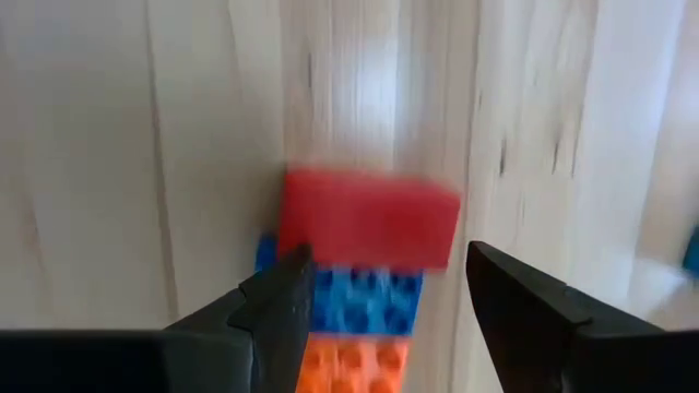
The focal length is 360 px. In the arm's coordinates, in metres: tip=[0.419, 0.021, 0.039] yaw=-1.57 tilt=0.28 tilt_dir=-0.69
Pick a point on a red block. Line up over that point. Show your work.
Red block: pixel (369, 222)
Where the gripper would land: (382, 250)
Error right in the picture ≈ -0.005 m
Error up in the picture ≈ 0.009 m
Picture right, in the arm's axes = (cos(yaw), sin(yaw)) = (cos(-1.57), sin(-1.57)) = (0.001, -1.000)
Picture up, in the arm's axes = (-sin(yaw), cos(yaw)) = (1.000, 0.001)
Move = error right · picture right + error up · picture up = -0.005 · (0.001, -1.000) + 0.009 · (1.000, 0.001) = (0.009, 0.005) m
Goal = tip + move = (0.419, 0.021) + (0.009, 0.005) = (0.428, 0.026) m
Distance to move = √(0.009² + 0.005²) = 0.010 m
Lined up before moving (within 0.02 m)? 0.010 < 0.02, so yes
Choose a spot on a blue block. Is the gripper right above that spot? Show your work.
Blue block: pixel (366, 299)
Where the gripper would land: (382, 250)
Error right in the picture ≈ -0.003 m
Error up in the picture ≈ -0.022 m
Picture right, in the arm's axes = (cos(yaw), sin(yaw)) = (cos(-1.57), sin(-1.57)) = (0.001, -1.000)
Picture up, in the arm's axes = (-sin(yaw), cos(yaw)) = (1.000, 0.001)
Move = error right · picture right + error up · picture up = -0.003 · (0.001, -1.000) + (-0.022) · (1.000, 0.001) = (-0.022, 0.003) m
Goal = tip + move = (0.419, 0.021) + (-0.022, 0.003) = (0.397, 0.024) m
Distance to move = √((-0.022)² + 0.003²) = 0.022 m
Lined up (within 0.02 m)? 0.022 ≥ 0.02, so no
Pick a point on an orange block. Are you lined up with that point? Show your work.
Orange block: pixel (352, 366)
Where the gripper would land: (382, 250)
Error right in the picture ≈ -0.008 m
Error up in the picture ≈ -0.050 m
Picture right, in the arm's axes = (cos(yaw), sin(yaw)) = (cos(-1.57), sin(-1.57)) = (0.001, -1.000)
Picture up, in the arm's axes = (-sin(yaw), cos(yaw)) = (1.000, 0.001)
Move = error right · picture right + error up · picture up = -0.008 · (0.001, -1.000) + (-0.050) · (1.000, 0.001) = (-0.050, 0.008) m
Goal = tip + move = (0.419, 0.021) + (-0.050, 0.008) = (0.369, 0.029) m
Distance to move = √((-0.050)² + 0.008²) = 0.051 m
Lined up (within 0.02 m)? 0.051 ≥ 0.02, so no
